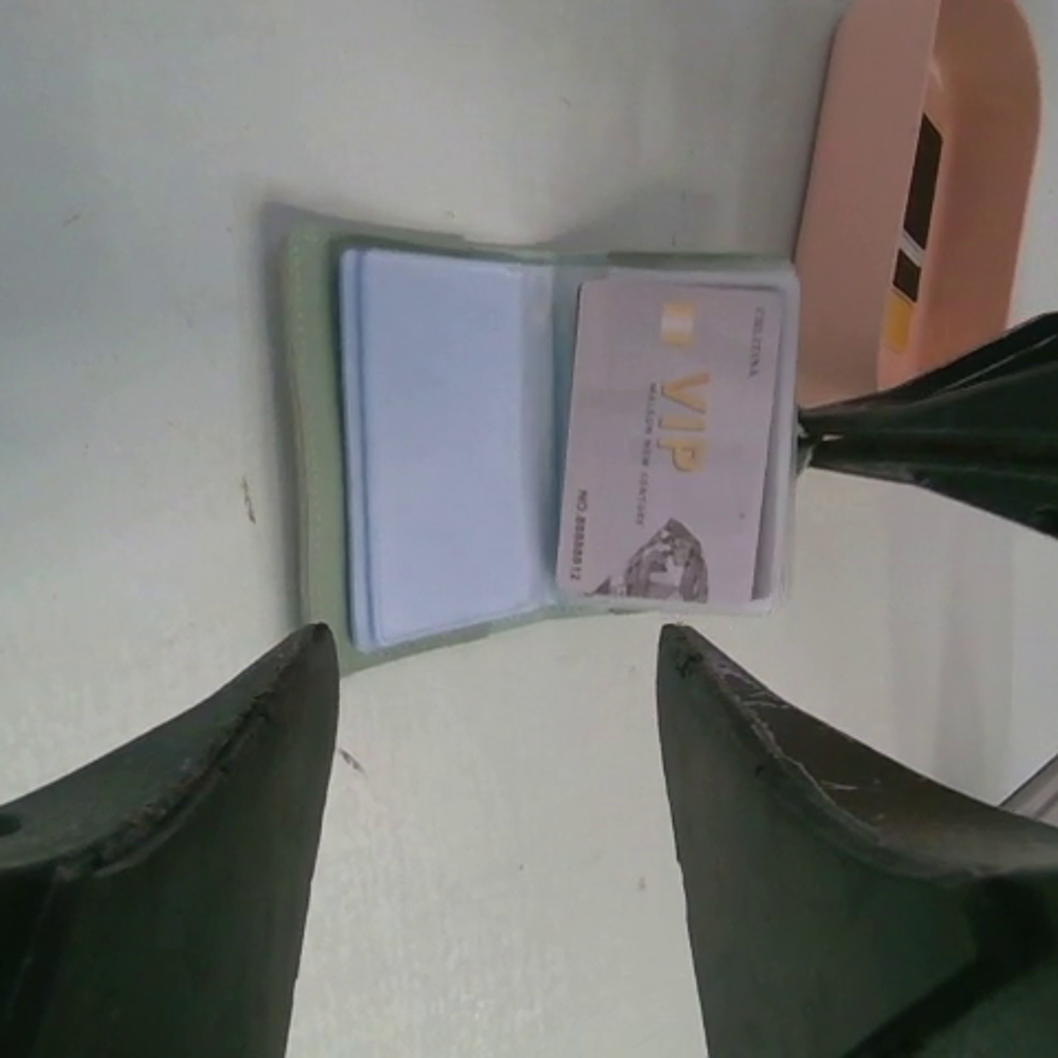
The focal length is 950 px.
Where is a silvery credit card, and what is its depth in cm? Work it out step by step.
Pixel: (677, 342)
Opposite edges: (654, 602), (683, 284)
Apparent span = √((683 - 654)² + (602 - 284)²) = 319 px
Real span ≈ 8.8 cm
Distance = focal length × real span / apparent span = 950 × 8.8 / 319 = 26.2 cm
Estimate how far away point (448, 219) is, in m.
0.24
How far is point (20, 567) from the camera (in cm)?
18.1
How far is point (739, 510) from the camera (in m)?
0.26
